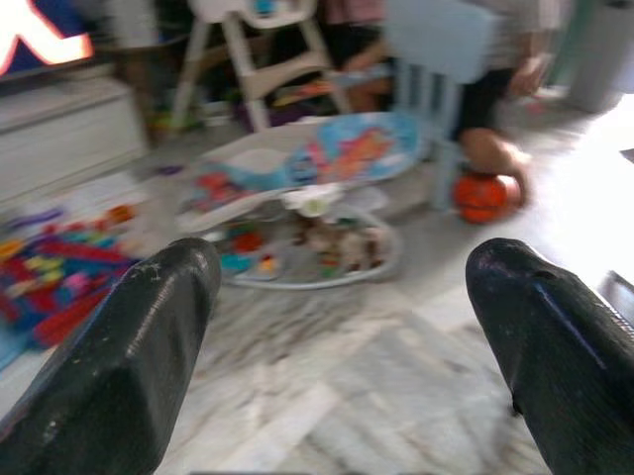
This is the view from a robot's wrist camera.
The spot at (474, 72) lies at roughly 1.01 meters from the camera.
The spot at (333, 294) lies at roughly 1.10 meters from the camera.
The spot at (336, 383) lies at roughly 0.91 meters from the camera.
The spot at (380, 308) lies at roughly 1.07 meters from the camera.
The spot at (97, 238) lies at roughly 1.23 meters from the camera.
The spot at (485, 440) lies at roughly 0.84 meters from the camera.
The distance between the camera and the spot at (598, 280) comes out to 1.15 meters.
